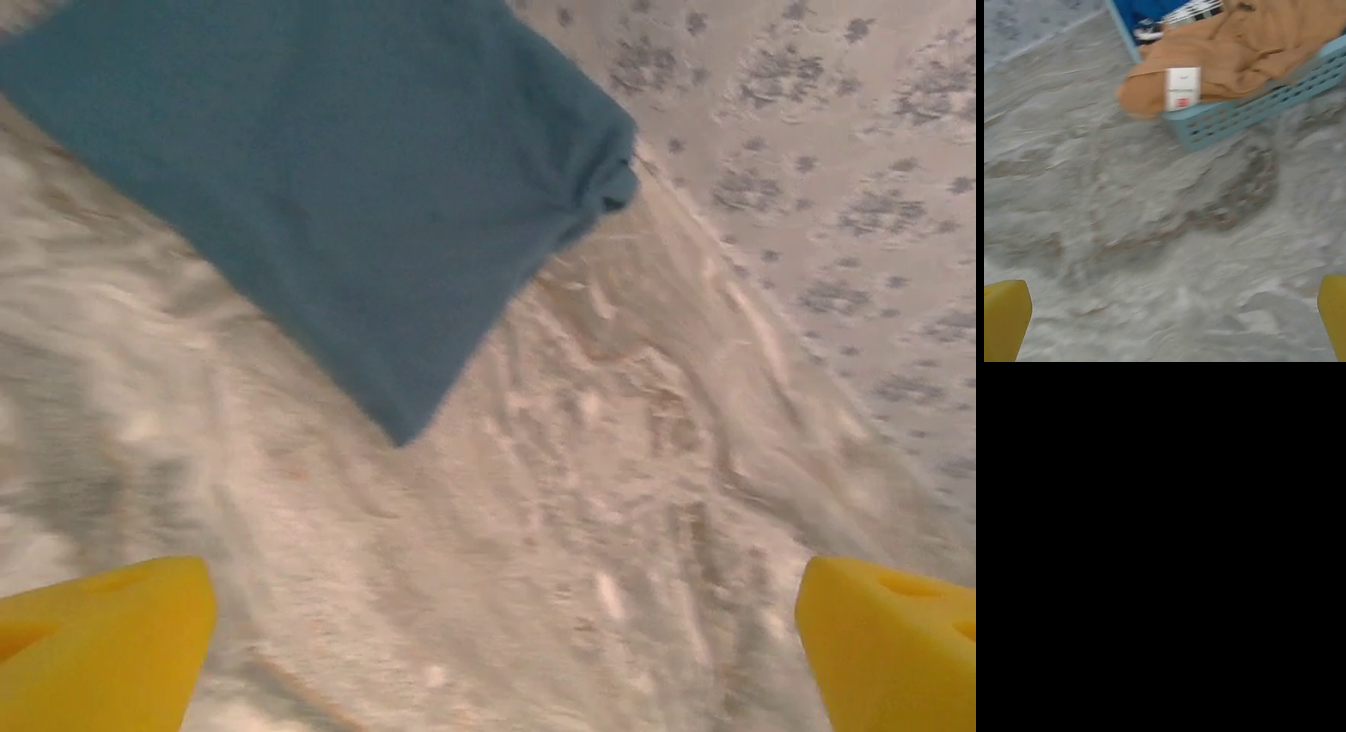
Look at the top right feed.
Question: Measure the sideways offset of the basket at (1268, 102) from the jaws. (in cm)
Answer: 10.0 cm to the right

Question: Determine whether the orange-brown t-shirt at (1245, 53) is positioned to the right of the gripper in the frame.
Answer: yes

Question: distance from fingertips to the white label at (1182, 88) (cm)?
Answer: 18.6 cm

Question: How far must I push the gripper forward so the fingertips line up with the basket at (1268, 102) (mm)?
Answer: 238 mm

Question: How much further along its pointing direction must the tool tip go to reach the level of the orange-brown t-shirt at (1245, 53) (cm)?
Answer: 20.9 cm

